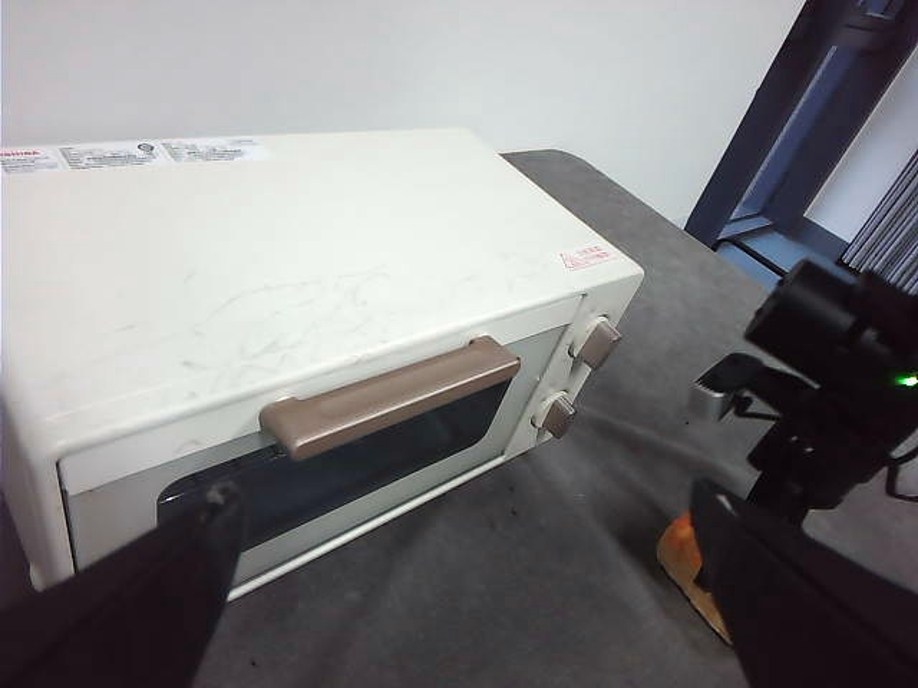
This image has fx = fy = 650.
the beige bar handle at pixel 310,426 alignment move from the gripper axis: 6.8 cm left; 5.7 cm down
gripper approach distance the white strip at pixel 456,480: 31.5 cm
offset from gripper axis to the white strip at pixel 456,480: 1.1 cm left; 19.5 cm down
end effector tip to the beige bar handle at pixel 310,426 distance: 16.5 cm
